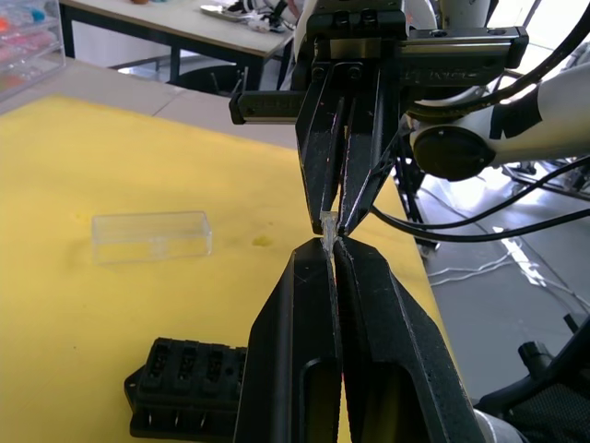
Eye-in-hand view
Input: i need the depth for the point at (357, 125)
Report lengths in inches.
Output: approximately 5 inches
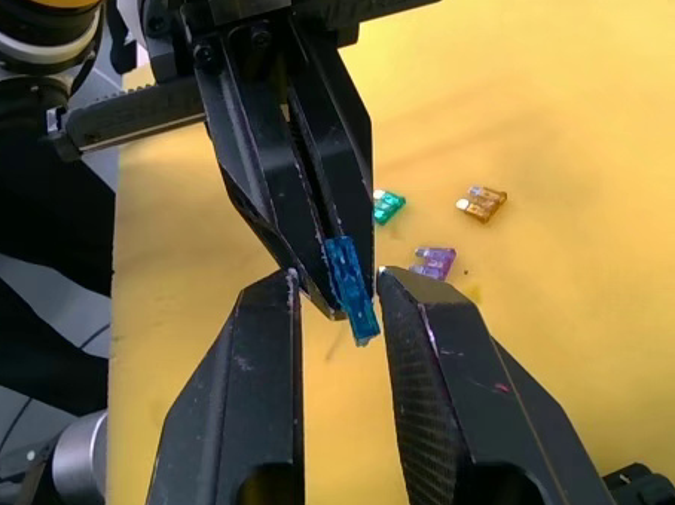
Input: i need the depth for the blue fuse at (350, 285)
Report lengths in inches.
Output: approximately 4 inches
